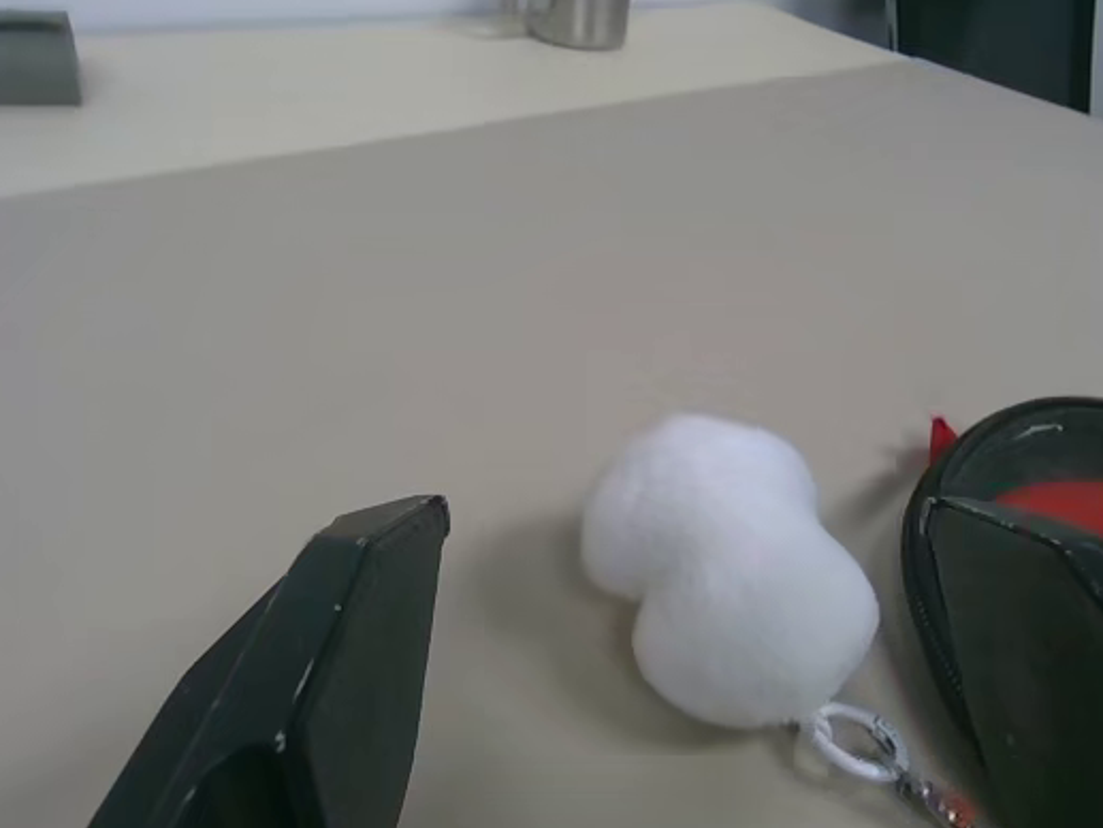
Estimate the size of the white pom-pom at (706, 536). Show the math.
Actual size ~ 6.4 cm
Edges: (650, 432), (804, 718)
Size in pixels = sqrt((804 - 650)**2 + (718 - 432)**2) = 325 px
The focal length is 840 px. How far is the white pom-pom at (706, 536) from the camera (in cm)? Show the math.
Depth = focal length * actual size / size in pixels = 840 * 6.4 / 325 = 16.5 cm
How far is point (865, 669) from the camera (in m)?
0.184
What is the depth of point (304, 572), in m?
0.073
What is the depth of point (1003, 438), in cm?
22.9
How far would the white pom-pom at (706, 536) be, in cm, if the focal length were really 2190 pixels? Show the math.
Depth = focal length * actual size / size in pixels = 2190 * 6.4 / 325 = 43.1 cm
